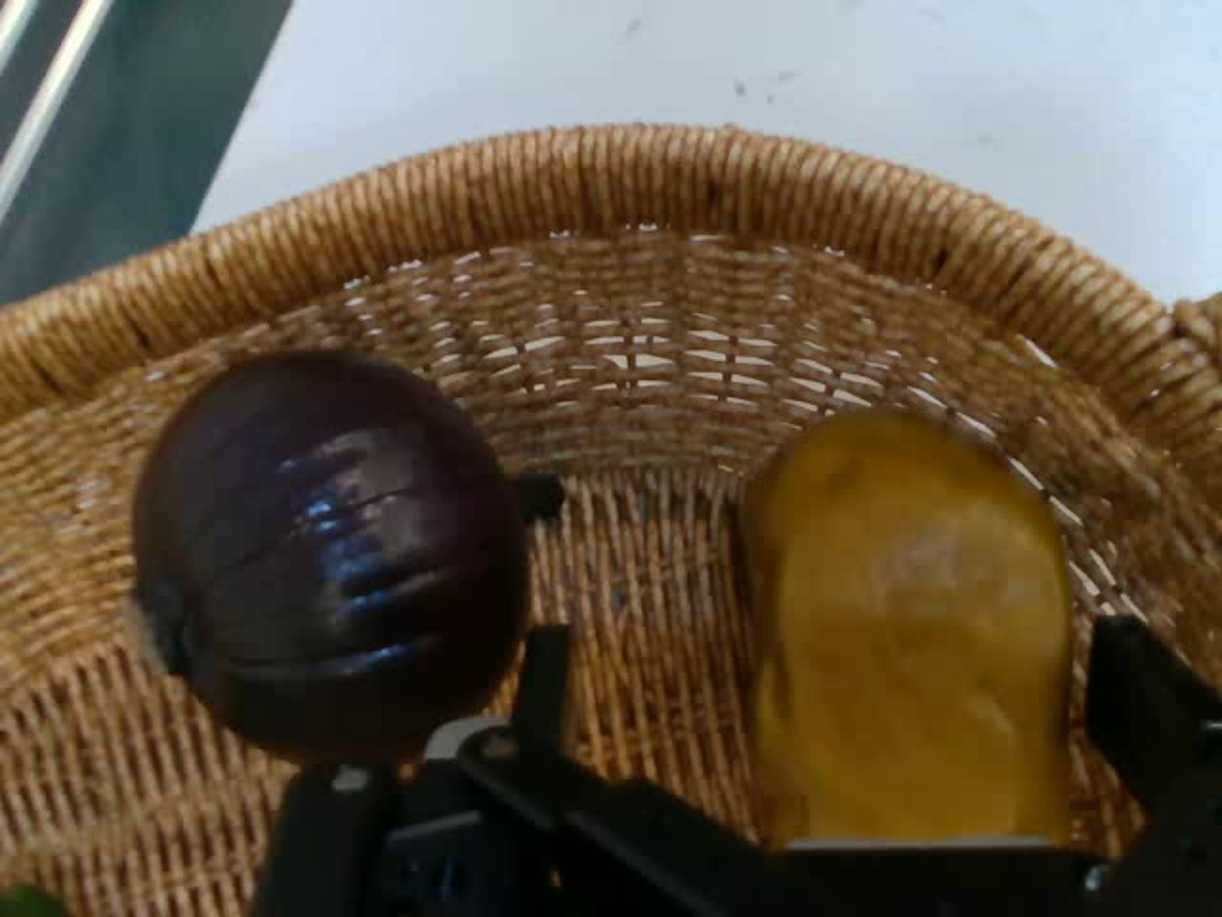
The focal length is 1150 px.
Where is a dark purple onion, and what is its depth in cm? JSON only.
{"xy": [329, 554], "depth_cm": 18.8}
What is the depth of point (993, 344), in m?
0.21
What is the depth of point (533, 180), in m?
0.21
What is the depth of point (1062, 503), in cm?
21.6
